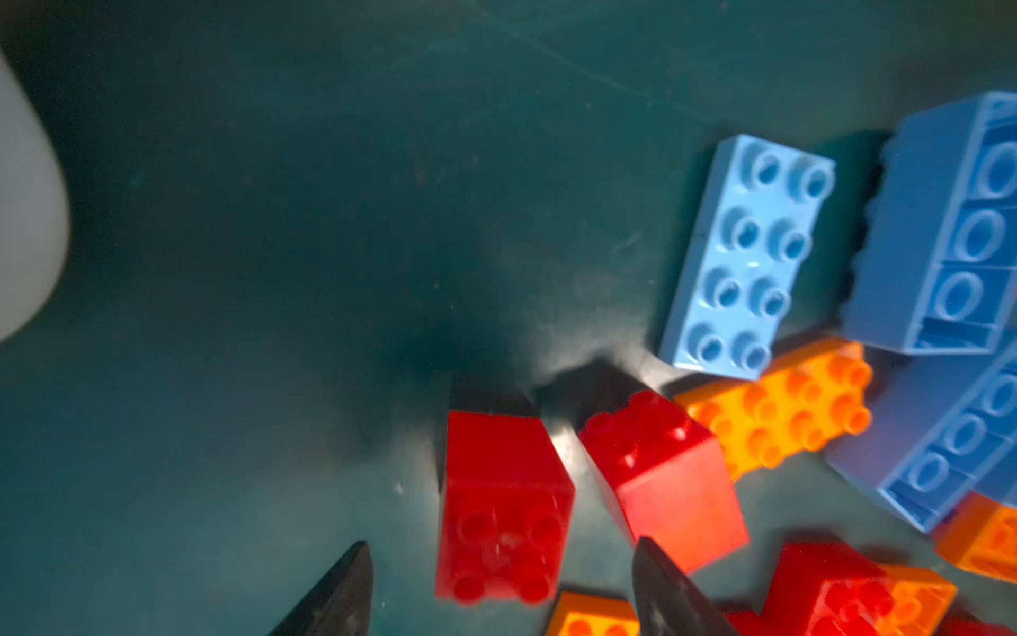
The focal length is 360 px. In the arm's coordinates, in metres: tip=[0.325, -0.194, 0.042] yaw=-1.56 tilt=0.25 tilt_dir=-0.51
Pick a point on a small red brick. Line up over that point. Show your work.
Small red brick: pixel (503, 495)
Spot straight below the gripper: (502, 539)
Error right in the image ≈ -0.001 m
Error up in the image ≈ 0.017 m
Image right, in the arm's axes = (cos(yaw), sin(yaw)) = (cos(-1.56), sin(-1.56)) = (0.011, -1.000)
Image up, in the arm's axes = (-sin(yaw), cos(yaw)) = (1.000, 0.011)
Move = error right * image right + error up * image up = -0.001 * (0.011, -1.000) + 0.017 * (1.000, 0.011) = (0.017, 0.001) m
Target = tip + move = (0.325, -0.194) + (0.017, 0.001) = (0.342, -0.193) m
Length of the move = sqrt(0.017^2 + 0.001^2) = 0.017 m
Lined up already (within 0.02 m)? 0.017 < 0.02, so yes
